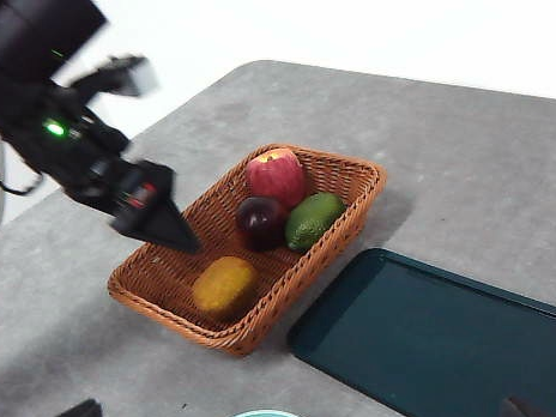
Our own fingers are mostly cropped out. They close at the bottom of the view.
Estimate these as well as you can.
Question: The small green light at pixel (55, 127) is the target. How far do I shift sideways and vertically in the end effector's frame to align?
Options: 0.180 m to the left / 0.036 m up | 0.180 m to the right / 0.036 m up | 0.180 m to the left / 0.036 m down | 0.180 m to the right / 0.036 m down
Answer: 0.180 m to the left / 0.036 m up

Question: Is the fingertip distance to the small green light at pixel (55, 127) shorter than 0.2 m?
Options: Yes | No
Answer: No

